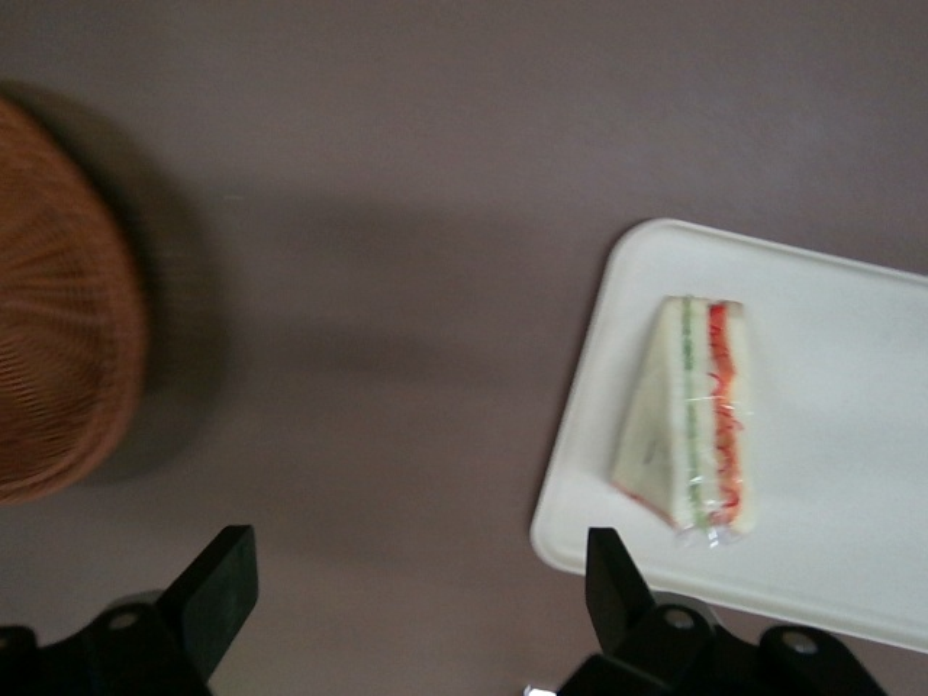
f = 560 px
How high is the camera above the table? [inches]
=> 14.6 in
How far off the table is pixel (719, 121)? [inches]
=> 0.0 in
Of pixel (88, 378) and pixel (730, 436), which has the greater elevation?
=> pixel (730, 436)
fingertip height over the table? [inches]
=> 9.2 in
